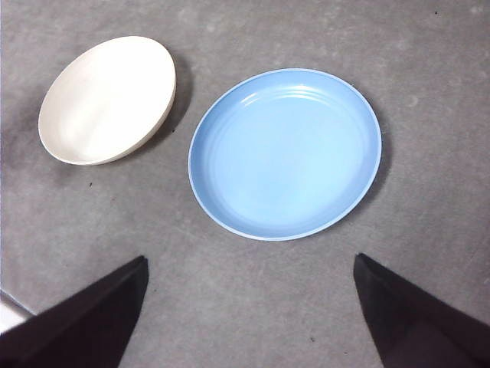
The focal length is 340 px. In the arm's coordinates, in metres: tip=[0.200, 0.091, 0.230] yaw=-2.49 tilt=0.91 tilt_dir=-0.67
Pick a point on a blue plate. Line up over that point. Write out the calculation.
Blue plate: pixel (285, 152)
Spot straight below the gripper: (323, 329)
Offset right in the picture ≈ -0.023 m
Offset up in the picture ≈ 0.175 m
Picture right, in the arm's axes = (cos(yaw), sin(yaw)) = (cos(-2.49), sin(-2.49)) = (-0.795, -0.606)
Picture up, in the arm's axes = (-sin(yaw), cos(yaw)) = (0.606, -0.795)
Move = offset right · picture right + offset up · picture up = -0.023 · (-0.795, -0.606) + 0.175 · (0.606, -0.795) = (0.124, -0.125) m
Goal = tip + move = (0.200, 0.091) + (0.124, -0.125) = (0.324, -0.034) m
Distance to move = √(0.124² + (-0.125)²) = 0.176 m
Lined up to begin with (within 0.02 m)? 0.176 ≥ 0.02, so no
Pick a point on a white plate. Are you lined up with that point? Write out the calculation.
White plate: pixel (107, 100)
Spot straight below the gripper: (323, 329)
Offset right in the picture ≈ -0.263 m
Offset up in the picture ≈ 0.295 m
Picture right, in the arm's axes = (cos(yaw), sin(yaw)) = (cos(-2.49), sin(-2.49)) = (-0.795, -0.606)
Picture up, in the arm's axes = (-sin(yaw), cos(yaw)) = (0.606, -0.795)
Move = offset right · picture right + offset up · picture up = -0.263 · (-0.795, -0.606) + 0.295 · (0.606, -0.795) = (0.388, -0.075) m
Goal = tip + move = (0.200, 0.091) + (0.388, -0.075) = (0.588, 0.016) m
Distance to move = √(0.388² + (-0.075)²) = 0.395 m
Lined up (within 0.02 m)? 0.395 ≥ 0.02, so no
